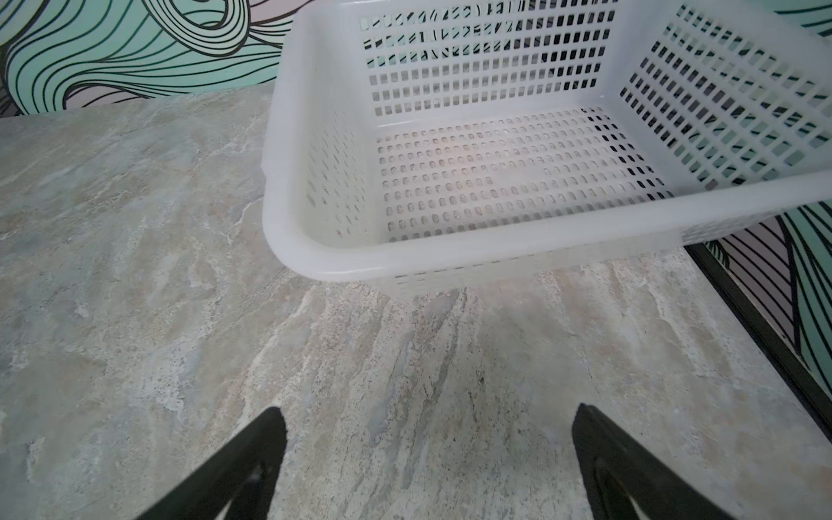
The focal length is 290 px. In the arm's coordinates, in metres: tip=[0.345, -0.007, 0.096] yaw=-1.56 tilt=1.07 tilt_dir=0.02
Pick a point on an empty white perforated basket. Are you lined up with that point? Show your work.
Empty white perforated basket: pixel (450, 257)
Where the gripper would land, going straight down: (425, 445)
Offset right in the picture ≈ 0.011 m
Offset up in the picture ≈ 0.053 m
Picture right, in the arm's axes = (cos(yaw), sin(yaw)) = (cos(-1.56), sin(-1.56)) = (0.011, -1.000)
Picture up, in the arm's axes = (-sin(yaw), cos(yaw)) = (1.000, 0.011)
Move = offset right × picture right + offset up × picture up = 0.011 × (0.011, -1.000) + 0.053 × (1.000, 0.011) = (0.053, -0.010) m
Goal = tip + move = (0.345, -0.007) + (0.053, -0.010) = (0.398, -0.017) m
Distance to move = √(0.053² + (-0.010)²) = 0.054 m
Lined up (within 0.02 m)? 0.054 ≥ 0.02, so no
